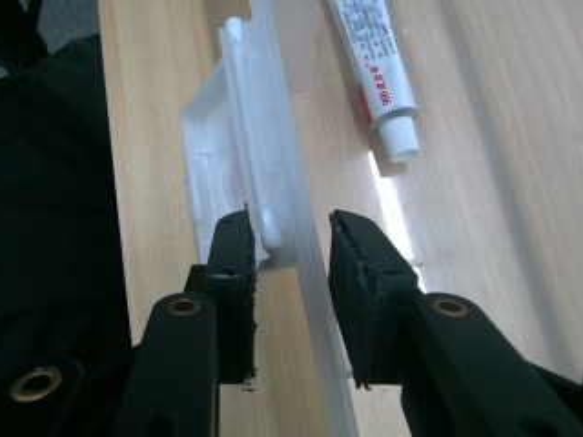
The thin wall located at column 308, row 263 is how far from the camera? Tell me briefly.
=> Somewhere near 82 millimeters.
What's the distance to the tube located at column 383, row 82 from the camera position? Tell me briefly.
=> The tube located at column 383, row 82 sits about 178 millimeters away.
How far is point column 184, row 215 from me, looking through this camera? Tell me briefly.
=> Roughly 193 millimeters.
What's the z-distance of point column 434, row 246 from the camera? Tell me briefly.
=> That's 185 millimeters.
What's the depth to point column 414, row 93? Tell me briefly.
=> It's 200 millimeters away.
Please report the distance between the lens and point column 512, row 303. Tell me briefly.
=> 179 millimeters.
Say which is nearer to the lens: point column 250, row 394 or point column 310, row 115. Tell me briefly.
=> The nearer one is point column 250, row 394.
